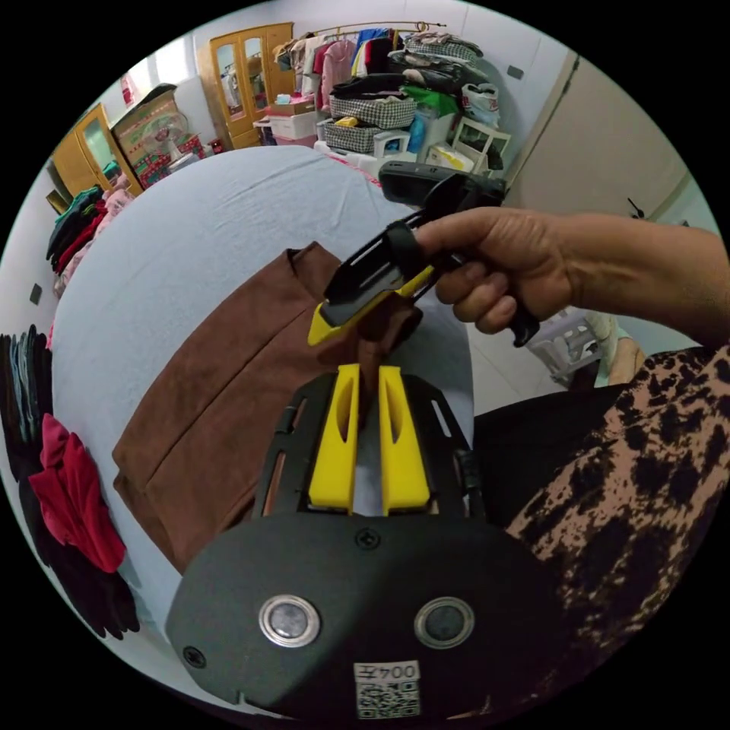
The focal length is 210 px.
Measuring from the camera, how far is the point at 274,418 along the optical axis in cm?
26.3

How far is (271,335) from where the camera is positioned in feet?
0.923

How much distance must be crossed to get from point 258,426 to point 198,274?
339mm

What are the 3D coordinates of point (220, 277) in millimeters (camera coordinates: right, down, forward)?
(-278, -177, 322)

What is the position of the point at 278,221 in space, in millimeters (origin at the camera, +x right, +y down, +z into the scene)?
(-187, -315, 359)

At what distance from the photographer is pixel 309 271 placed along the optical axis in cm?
30.8

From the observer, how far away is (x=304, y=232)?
35.4 cm

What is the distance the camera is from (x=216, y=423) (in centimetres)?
25.0

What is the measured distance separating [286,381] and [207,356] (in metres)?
0.128

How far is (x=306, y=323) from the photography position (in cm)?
29.3

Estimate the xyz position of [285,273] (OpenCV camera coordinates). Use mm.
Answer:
(-127, -152, 294)

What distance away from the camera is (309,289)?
0.302 m

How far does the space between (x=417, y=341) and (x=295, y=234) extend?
1.015 ft

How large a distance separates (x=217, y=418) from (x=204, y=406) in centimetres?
2.7

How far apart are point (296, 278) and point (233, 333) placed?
0.124 meters

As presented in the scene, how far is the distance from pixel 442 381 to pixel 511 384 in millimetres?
1623

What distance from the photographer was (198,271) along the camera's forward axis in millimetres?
323

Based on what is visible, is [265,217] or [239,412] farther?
[265,217]

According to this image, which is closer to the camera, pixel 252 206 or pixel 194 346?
pixel 194 346

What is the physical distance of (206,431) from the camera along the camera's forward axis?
24.5cm

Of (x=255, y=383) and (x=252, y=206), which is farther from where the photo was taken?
(x=252, y=206)
